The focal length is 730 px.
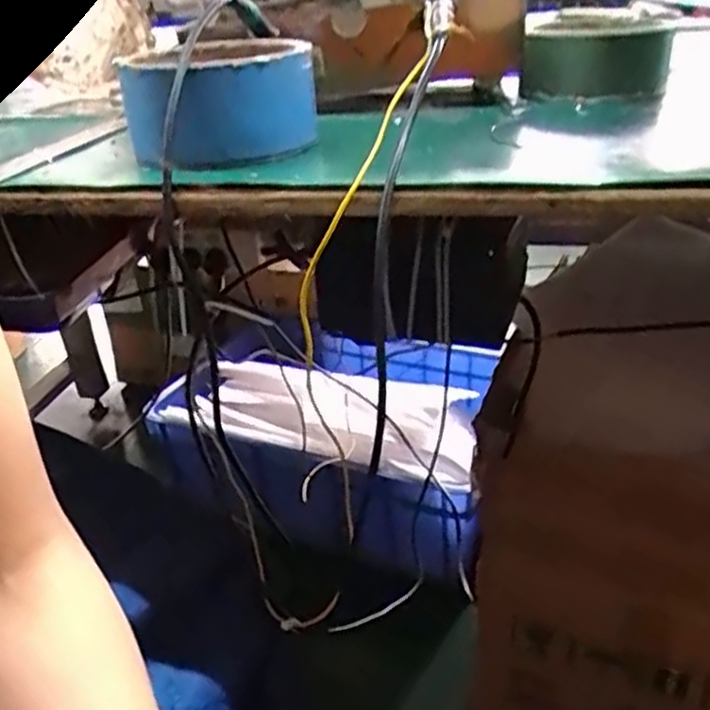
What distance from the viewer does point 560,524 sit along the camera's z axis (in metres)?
0.759

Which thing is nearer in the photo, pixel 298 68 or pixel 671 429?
pixel 298 68

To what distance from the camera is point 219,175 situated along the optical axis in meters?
0.439

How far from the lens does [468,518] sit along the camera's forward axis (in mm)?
1055

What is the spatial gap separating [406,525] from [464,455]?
0.809 ft

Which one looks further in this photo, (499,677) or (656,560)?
(499,677)

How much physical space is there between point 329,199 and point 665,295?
2.593ft

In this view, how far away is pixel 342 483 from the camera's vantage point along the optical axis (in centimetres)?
120.3

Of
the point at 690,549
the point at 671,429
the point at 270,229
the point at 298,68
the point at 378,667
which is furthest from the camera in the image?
the point at 378,667

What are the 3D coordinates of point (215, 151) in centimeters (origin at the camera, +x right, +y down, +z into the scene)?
(-8.4, -12.3, 44.2)

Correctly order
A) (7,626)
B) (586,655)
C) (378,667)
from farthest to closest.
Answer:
(378,667) → (586,655) → (7,626)

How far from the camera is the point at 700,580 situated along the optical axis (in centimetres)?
70.9

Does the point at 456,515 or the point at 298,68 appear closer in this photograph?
the point at 298,68

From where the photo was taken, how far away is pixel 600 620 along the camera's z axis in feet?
2.546

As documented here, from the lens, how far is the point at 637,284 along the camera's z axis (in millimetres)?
1078

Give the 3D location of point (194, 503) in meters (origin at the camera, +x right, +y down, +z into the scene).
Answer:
(-0.283, 0.261, 1.287)

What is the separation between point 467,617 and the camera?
0.862 metres

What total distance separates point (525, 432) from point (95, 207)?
47.3 centimetres

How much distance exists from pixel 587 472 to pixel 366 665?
30.39 inches

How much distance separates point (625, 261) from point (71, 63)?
78.3 centimetres

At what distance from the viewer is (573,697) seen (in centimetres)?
82.9

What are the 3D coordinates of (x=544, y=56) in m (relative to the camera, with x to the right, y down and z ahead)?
(0.163, -0.257, 0.631)

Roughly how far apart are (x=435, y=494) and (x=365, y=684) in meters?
0.466
